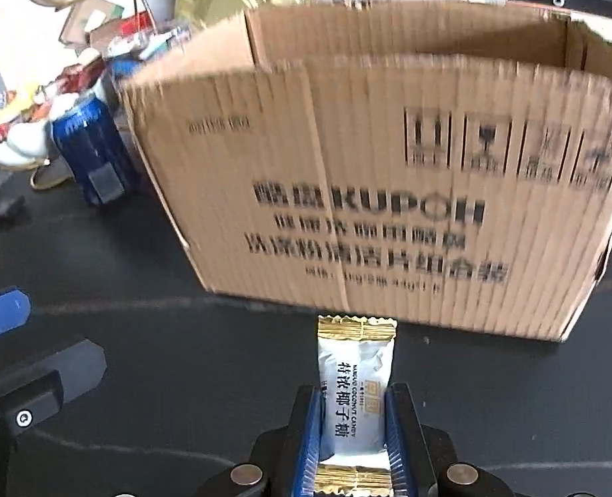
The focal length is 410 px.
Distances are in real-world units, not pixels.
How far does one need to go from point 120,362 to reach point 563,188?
27.5cm

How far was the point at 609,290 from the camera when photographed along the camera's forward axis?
0.708 feet

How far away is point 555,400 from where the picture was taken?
17.8 cm

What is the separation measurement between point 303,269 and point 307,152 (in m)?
0.08

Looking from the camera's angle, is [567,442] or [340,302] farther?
[340,302]

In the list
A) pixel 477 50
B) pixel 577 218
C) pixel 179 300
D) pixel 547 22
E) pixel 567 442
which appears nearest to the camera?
pixel 577 218

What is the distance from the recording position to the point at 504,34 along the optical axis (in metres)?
0.22

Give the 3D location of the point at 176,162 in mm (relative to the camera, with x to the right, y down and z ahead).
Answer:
(-64, -43, 194)

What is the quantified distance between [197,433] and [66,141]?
11.50 inches

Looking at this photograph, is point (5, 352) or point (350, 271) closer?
point (350, 271)

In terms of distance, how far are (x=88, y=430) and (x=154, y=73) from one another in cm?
21.7

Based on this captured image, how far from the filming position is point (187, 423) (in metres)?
0.21

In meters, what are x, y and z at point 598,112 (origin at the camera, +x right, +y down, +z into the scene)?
(0.096, -0.049, 0.107)

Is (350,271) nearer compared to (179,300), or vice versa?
(350,271)

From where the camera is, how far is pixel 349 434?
4.30 inches

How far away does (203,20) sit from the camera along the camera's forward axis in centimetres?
42.3

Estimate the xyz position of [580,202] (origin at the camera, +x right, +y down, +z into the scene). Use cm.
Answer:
(10.5, -2.0, 13.3)

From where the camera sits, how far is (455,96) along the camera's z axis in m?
0.13

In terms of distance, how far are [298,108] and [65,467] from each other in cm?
24.9

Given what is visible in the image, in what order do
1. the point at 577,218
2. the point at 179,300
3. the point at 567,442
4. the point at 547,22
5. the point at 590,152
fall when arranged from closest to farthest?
the point at 590,152 → the point at 577,218 → the point at 567,442 → the point at 547,22 → the point at 179,300

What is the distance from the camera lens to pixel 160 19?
7.976 ft

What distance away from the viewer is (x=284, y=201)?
0.19 metres

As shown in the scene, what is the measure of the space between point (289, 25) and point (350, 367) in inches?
9.75
